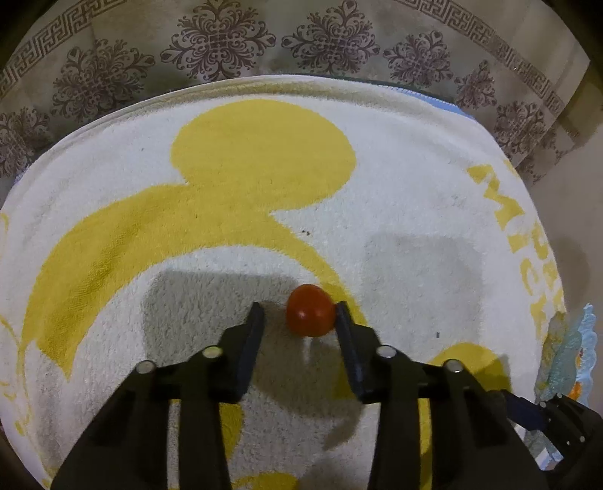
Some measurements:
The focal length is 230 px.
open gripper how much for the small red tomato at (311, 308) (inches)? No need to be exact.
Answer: 1 in
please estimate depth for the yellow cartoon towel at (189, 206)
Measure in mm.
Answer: 140 mm
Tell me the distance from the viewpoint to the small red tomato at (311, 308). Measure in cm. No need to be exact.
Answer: 11 cm
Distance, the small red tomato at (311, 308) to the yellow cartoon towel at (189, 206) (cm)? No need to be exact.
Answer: 10 cm
